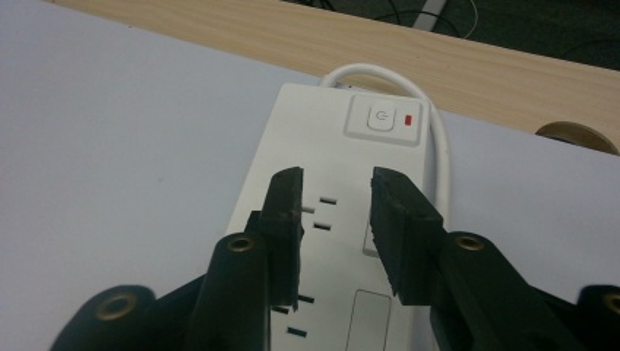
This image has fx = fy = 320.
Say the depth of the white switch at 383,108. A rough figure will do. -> Its depth is about 17 centimeters.
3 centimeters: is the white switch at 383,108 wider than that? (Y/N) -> N.
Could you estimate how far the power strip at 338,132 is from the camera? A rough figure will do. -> The camera is 17 centimeters from the power strip at 338,132.
